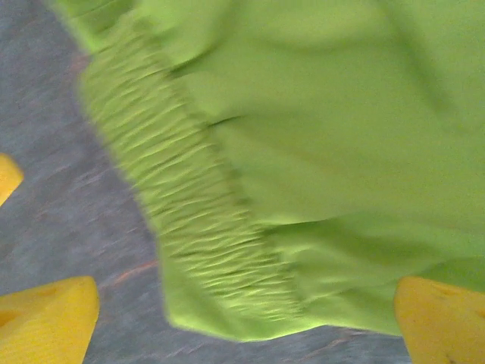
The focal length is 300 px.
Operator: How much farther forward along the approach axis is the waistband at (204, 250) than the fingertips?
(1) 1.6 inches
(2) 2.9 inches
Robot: (1)
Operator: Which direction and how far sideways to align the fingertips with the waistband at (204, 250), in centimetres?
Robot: 1.9 centimetres left
